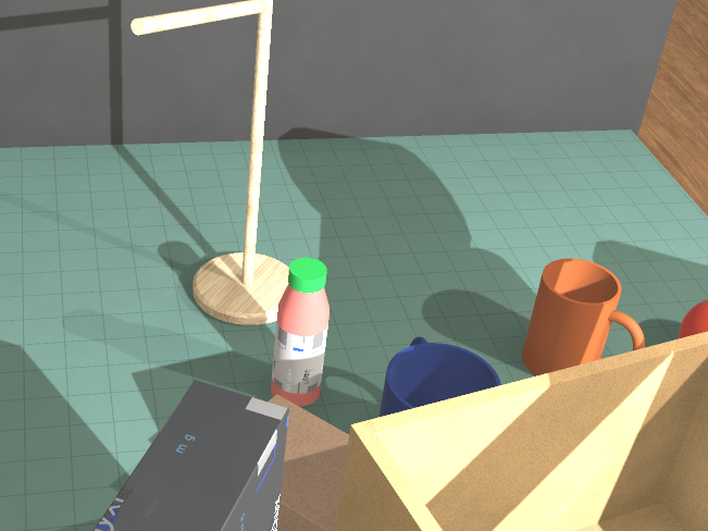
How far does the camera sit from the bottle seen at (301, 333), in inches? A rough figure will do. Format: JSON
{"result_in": 35}

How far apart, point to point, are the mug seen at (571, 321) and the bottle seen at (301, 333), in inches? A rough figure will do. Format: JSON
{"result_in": 9}

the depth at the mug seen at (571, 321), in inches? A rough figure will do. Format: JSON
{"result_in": 38}

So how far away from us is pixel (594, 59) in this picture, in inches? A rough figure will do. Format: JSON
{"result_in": 53}

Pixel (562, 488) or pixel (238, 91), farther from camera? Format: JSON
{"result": "pixel (238, 91)"}

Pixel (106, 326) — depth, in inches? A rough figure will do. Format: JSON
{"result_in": 39}

